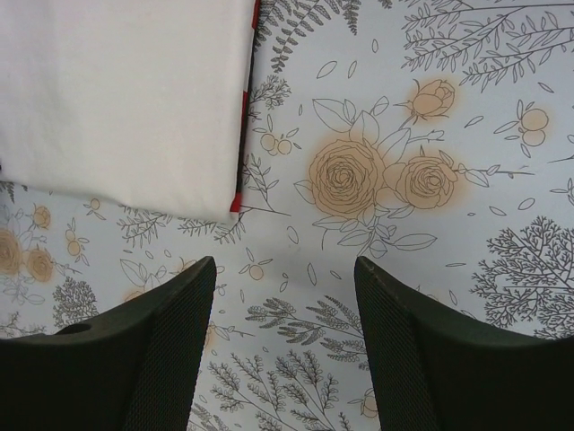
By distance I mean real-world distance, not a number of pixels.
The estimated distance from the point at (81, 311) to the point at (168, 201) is 13.0 centimeters.
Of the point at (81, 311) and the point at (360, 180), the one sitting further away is the point at (81, 311).
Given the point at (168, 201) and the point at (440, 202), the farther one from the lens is the point at (168, 201).
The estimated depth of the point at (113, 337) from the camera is 6.7 centimeters.
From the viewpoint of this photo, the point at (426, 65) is 16.8 centimeters away.
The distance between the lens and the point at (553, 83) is 15.2 centimeters.
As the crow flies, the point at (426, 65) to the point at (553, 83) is 5.4 centimeters.
